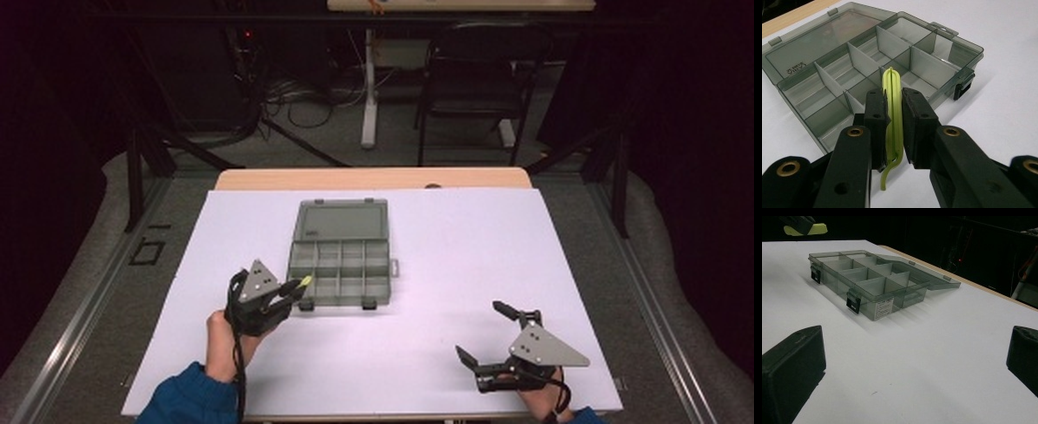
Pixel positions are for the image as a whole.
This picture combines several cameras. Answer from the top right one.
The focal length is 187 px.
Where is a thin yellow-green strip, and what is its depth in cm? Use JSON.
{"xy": [893, 112], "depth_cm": 9.5}
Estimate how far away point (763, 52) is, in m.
0.288
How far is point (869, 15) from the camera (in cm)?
32.1
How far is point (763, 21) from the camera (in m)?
1.408
